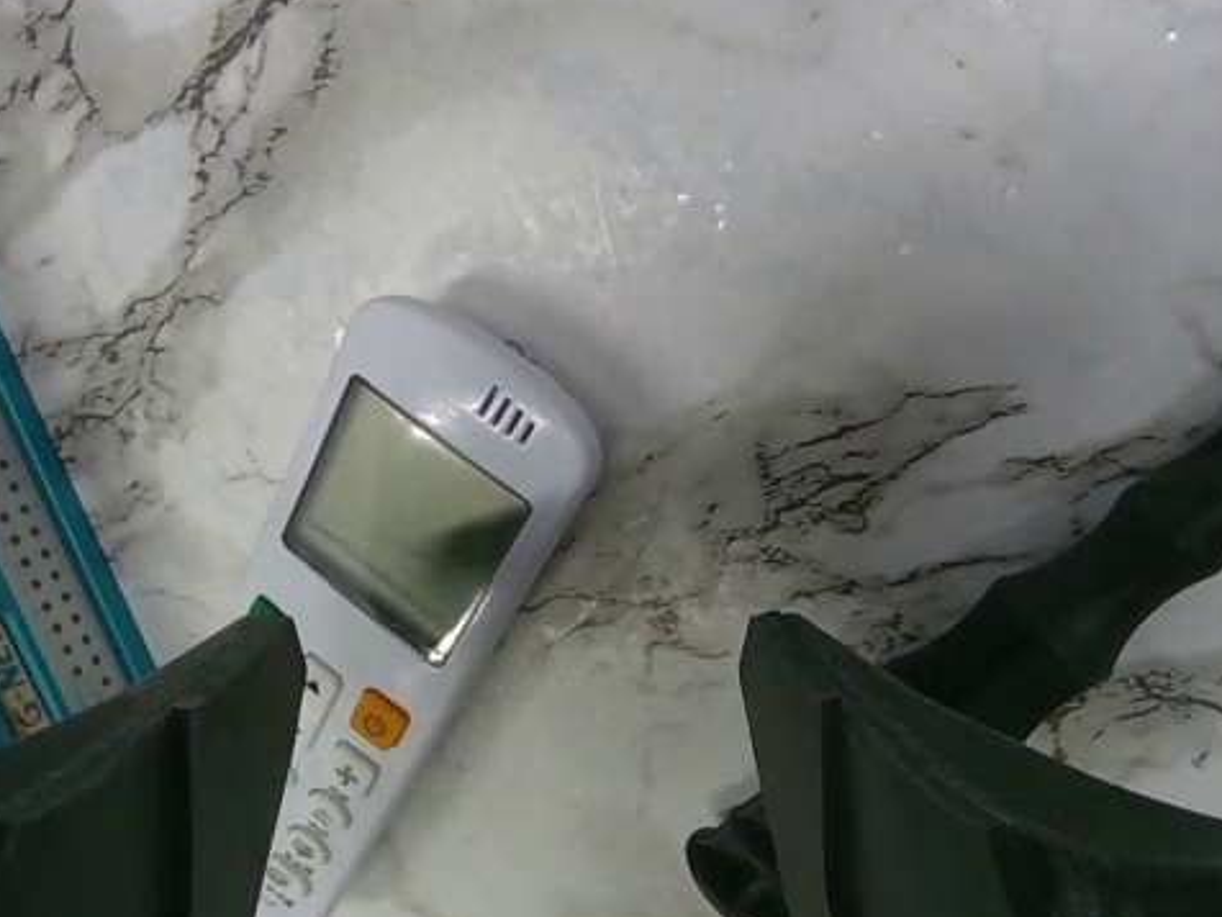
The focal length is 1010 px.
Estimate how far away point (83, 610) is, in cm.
21.5
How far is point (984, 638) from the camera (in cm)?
14.2
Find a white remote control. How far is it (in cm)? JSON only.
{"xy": [442, 473], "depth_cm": 15.8}
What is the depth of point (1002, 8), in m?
0.127
